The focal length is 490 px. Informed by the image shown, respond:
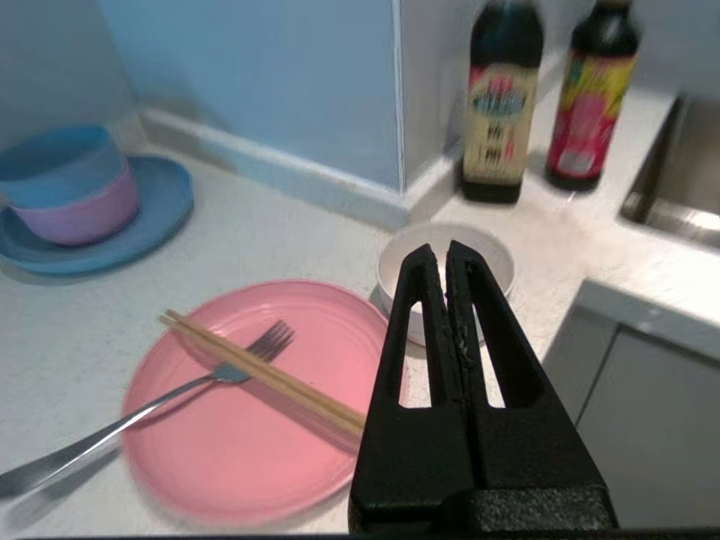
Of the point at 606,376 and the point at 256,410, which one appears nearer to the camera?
the point at 256,410

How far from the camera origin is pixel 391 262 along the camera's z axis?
45.7 cm

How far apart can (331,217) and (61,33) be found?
0.399m

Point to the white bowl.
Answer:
(485,251)

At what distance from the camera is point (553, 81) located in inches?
29.30

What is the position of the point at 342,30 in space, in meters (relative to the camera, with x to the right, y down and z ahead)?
(-0.015, -0.204, 0.420)

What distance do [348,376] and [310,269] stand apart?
0.478ft

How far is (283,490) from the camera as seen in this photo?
33.0 centimetres

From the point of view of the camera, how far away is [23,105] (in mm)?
611

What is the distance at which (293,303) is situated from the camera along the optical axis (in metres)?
0.454

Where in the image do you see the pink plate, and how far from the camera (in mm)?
[241,451], 355 mm

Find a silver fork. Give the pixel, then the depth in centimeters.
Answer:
(129, 423), 36.5 centimeters

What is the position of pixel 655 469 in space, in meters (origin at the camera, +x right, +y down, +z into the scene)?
(0.378, 0.257, 0.587)

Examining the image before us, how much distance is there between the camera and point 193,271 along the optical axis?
1.705 ft

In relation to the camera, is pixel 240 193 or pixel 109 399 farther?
pixel 240 193

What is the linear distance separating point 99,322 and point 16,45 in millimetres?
353

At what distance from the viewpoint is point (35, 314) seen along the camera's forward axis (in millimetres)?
496

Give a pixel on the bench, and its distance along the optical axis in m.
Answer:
(16, 361), 0.453 m

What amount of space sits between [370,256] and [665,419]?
392 mm

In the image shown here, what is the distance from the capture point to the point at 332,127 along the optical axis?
1.640 ft
